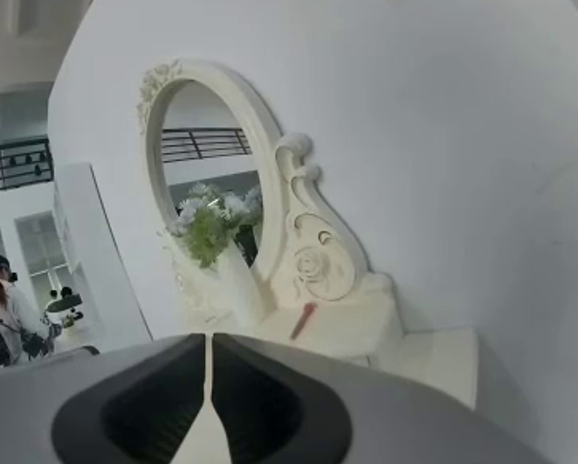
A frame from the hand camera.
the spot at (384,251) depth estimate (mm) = 434
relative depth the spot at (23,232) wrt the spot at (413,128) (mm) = 1668
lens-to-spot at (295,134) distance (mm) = 422
